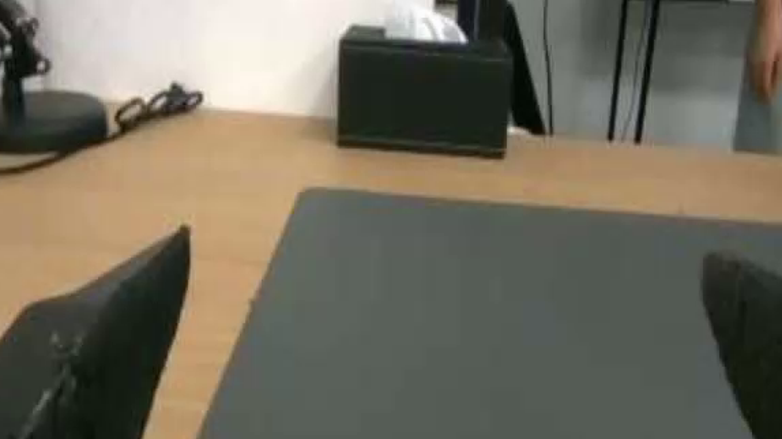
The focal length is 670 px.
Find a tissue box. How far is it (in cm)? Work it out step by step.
Pixel: (417, 96)
Opposite edges: (339, 85), (510, 98)
Apparent size = sqrt((510 - 339)**2 + (98 - 85)**2) = 171 px
Physical size ~ 19.4 cm
Distance = focal length * physical size / apparent size = 670 * 19.4 / 171 = 76.0 cm
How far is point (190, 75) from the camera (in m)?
0.89
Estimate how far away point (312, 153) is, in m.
0.76
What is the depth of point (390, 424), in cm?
35.2
